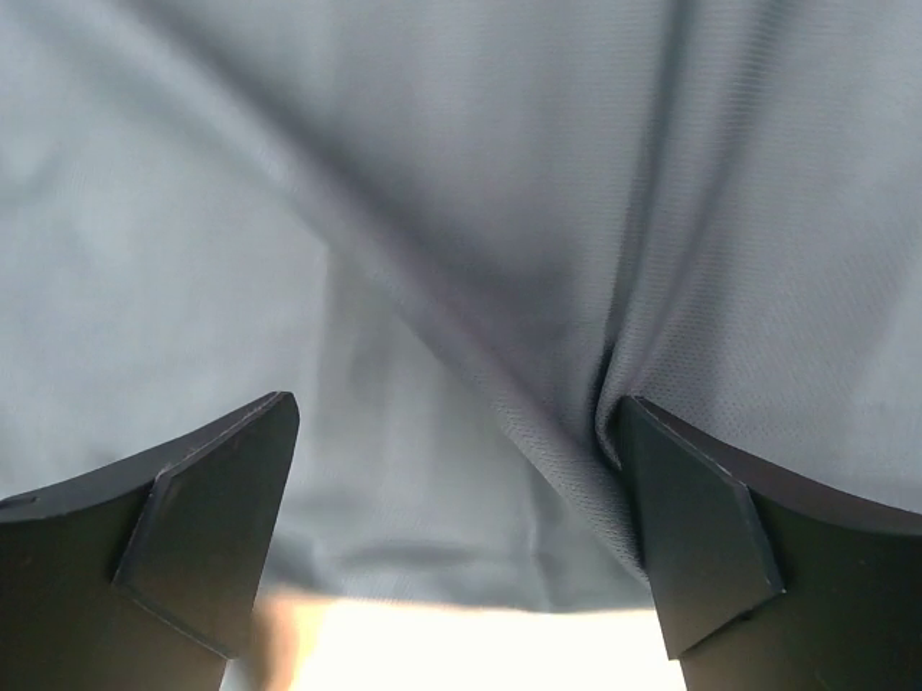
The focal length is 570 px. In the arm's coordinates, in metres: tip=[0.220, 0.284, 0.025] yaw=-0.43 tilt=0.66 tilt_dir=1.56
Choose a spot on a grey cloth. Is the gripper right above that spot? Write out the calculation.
Grey cloth: pixel (607, 200)
Spot straight below the gripper: (468, 394)
Offset right in the image ≈ 0.034 m
Offset up in the image ≈ 0.054 m
Image right, in the arm's axes = (cos(yaw), sin(yaw)) = (cos(-0.43), sin(-0.43)) = (0.909, -0.417)
Image up, in the arm's axes = (-sin(yaw), cos(yaw)) = (0.417, 0.909)
Move = offset right * image right + offset up * image up = 0.034 * (0.909, -0.417) + 0.054 * (0.417, 0.909) = (0.053, 0.035) m
New position = tip + move = (0.220, 0.284) + (0.053, 0.035) = (0.273, 0.319) m
Distance to move = sqrt(0.053^2 + 0.035^2) = 0.064 m
Lined up (within 0.02 m)? 0.064 >= 0.02, so no
